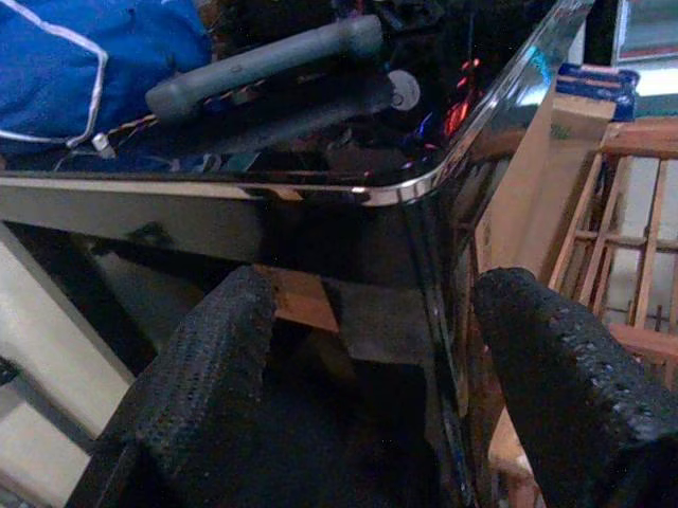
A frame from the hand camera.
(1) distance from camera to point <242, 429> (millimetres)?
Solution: 74 millimetres
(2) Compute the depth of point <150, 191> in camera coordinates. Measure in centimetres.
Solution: 31.8 centimetres
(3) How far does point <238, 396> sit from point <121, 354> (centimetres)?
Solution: 77.6 centimetres
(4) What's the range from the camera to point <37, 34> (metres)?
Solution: 0.411 metres
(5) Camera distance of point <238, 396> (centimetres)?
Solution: 7.3 centimetres
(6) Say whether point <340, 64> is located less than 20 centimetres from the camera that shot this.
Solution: No
